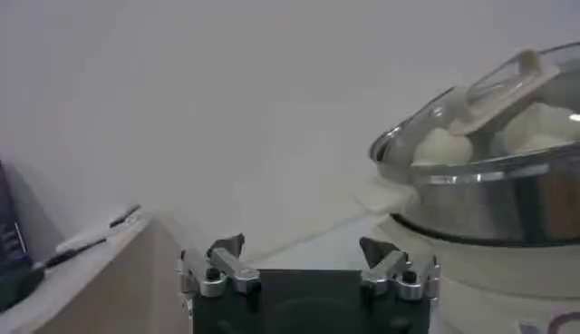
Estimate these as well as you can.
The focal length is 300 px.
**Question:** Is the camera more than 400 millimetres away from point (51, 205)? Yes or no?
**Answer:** Yes

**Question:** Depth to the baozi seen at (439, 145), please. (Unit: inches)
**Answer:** 15.8 inches

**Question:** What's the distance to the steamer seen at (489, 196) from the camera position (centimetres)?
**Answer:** 22.0 centimetres

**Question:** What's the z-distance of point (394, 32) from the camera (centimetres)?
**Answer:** 61.1 centimetres

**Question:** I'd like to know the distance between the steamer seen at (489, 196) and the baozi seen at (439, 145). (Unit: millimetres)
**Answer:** 197 millimetres

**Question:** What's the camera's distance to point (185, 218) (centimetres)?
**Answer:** 71.4 centimetres

